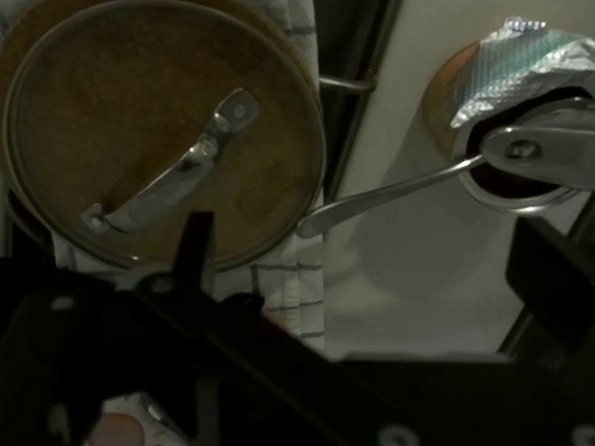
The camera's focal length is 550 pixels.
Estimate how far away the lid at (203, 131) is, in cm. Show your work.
Physical size ≈ 16.3 cm
Endpoints: (5, 133), (321, 131)
Apparent size = √((321 − 5)² + (133 − 131)²) = 316 px
Distance = focal length × physical size / apparent size = 550 × 16.3 / 316 = 28.4 cm
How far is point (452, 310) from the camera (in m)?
0.420
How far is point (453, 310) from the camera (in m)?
0.420
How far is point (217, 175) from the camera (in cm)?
30.5
